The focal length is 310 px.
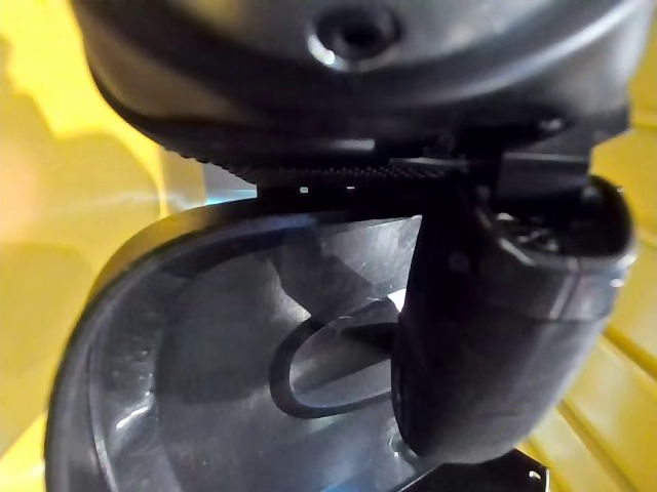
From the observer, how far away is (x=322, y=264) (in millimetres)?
99

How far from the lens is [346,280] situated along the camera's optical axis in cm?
10.5

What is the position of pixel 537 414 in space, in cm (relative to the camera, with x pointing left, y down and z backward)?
(-4.2, 3.3, -6.7)

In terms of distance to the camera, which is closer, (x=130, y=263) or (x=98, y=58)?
(x=98, y=58)

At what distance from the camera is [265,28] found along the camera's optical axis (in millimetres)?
38

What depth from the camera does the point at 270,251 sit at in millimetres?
91

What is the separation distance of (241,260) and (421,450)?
2.87 inches

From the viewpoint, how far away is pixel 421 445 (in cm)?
8.4

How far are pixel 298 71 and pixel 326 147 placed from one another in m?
0.014

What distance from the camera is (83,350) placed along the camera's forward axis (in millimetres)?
70

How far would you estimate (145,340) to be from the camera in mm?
86

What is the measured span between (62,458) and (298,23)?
10.4 cm

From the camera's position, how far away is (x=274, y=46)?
40 millimetres

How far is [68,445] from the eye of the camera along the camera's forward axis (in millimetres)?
74

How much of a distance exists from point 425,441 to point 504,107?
79 millimetres

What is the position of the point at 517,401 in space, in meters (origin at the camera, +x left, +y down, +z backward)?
(-0.036, 0.028, -0.064)

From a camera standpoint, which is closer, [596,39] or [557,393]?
[596,39]

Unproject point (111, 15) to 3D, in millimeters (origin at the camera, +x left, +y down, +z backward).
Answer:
(30, -32, -39)

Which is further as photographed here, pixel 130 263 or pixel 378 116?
pixel 130 263

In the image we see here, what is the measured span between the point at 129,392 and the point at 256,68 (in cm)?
9.3
